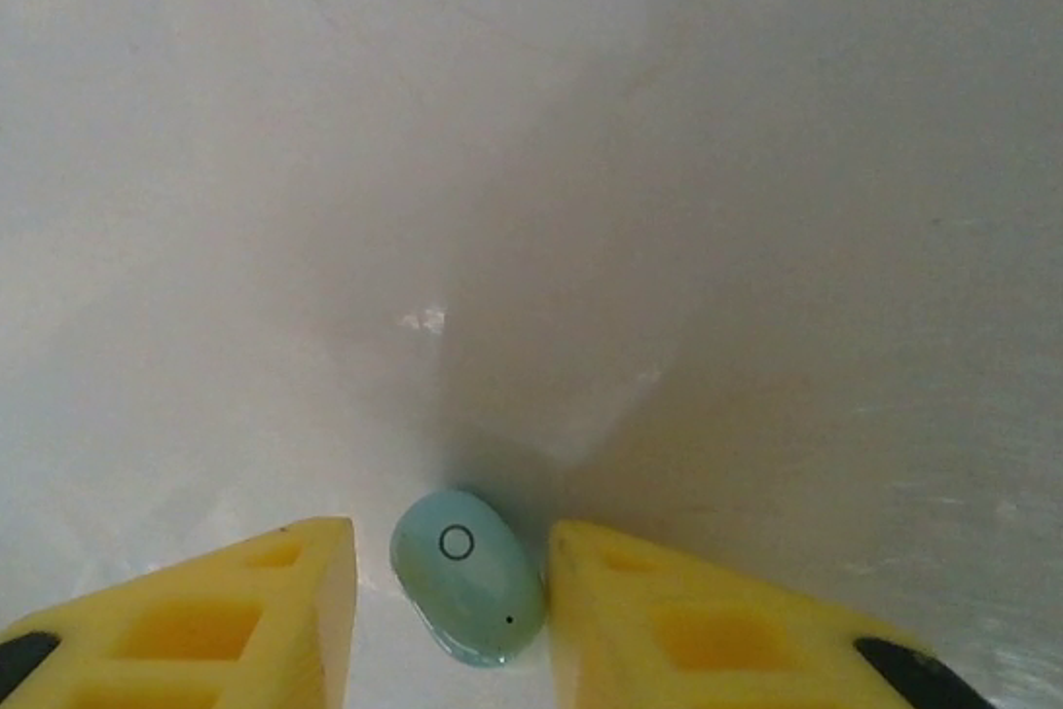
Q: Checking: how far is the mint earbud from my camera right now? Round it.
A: That's 9 centimetres.
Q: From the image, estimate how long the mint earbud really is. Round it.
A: Roughly 2 centimetres at its longest.
